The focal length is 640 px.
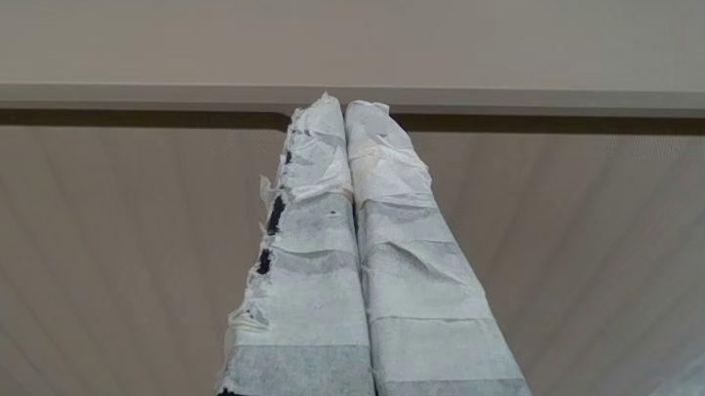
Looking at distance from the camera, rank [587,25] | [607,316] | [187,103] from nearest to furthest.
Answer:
[187,103]
[587,25]
[607,316]

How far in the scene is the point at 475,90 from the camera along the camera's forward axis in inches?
14.54

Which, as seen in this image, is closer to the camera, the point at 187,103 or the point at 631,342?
the point at 187,103

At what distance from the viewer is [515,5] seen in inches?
16.35

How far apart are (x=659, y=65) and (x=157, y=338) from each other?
0.496 metres

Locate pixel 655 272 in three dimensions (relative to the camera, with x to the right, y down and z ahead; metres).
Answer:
(0.240, 0.058, 0.535)

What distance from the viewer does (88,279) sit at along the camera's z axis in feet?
1.731

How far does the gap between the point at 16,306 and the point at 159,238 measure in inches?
7.97

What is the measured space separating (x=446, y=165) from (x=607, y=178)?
4.22 inches

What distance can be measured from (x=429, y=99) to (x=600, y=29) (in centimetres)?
12.3

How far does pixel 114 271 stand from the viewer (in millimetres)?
519

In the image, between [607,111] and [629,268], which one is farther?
[629,268]

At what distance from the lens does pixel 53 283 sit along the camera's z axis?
0.533 m

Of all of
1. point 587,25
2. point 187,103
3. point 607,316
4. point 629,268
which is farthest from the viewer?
point 607,316

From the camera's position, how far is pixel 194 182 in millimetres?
425

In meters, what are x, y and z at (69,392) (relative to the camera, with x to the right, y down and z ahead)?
(-0.343, 0.236, 0.753)

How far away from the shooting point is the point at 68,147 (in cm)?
39.2

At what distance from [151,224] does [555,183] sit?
28.6 centimetres

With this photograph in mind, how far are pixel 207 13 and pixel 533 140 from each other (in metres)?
0.220

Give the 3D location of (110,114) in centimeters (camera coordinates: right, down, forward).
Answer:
(-14.9, -5.2, 37.9)

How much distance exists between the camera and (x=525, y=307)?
580 mm

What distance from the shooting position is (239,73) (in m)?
0.365

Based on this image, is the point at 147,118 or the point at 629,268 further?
the point at 629,268
